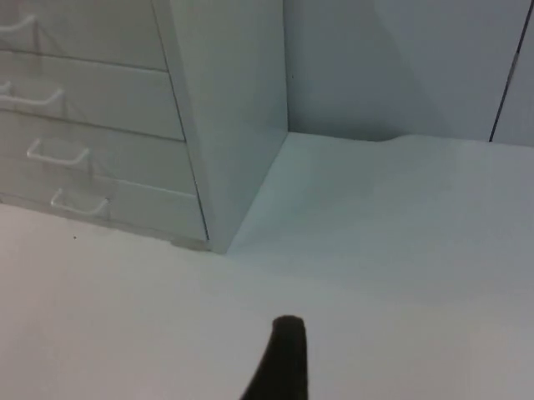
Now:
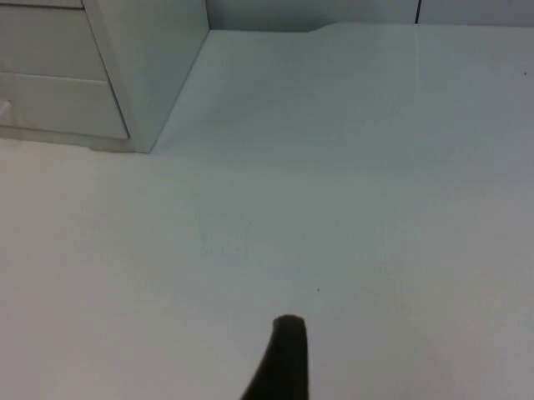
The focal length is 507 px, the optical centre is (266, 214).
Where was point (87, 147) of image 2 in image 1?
[168, 242]
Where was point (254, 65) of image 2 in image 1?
[328, 171]
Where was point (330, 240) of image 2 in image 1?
[390, 369]
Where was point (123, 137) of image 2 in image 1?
[203, 239]
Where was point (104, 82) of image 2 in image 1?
[193, 196]
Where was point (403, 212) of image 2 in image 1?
[464, 348]
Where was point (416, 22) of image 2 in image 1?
[490, 140]
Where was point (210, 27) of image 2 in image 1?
[289, 129]
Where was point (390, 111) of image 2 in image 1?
[457, 234]
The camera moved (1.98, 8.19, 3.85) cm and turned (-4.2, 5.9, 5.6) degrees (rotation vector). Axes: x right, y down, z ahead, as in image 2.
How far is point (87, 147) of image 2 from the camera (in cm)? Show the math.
Same point in image 1: (168, 242)
Lens distortion: small
Corrected for the turn = (168, 242) rotated by (4.2, -5.9, -5.6) degrees = (114, 217)
Disparity in y = 217 - 147 = 70 px
Pixels from centre = 217 - 214 = 3 px
Depth = (focal length * move down - pixels from centre * move ahead) / disparity = (507 * 8.19 - 3 * 3.85) / 70 = (4152.33 - 11.55) / 70 = 4140.78 / 70 = 59.2 cm
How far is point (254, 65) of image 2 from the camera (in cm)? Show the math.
Same point in image 1: (328, 171)
Lens distortion: small
Corrected for the turn = (328, 171) rotated by (4.2, -5.9, -5.6) degrees = (270, 130)
Disparity in y = 130 - 65 = 65 px
Pixels from centre = 130 - 214 = -84 px
Depth = (focal length * move down - pixels from centre * move ahead) / disparity = (507 * 8.19 - (-84) * 3.85) / 65 = (4152.33 - (-323.4)) / 65 = 4475.73 / 65 = 68.9 cm
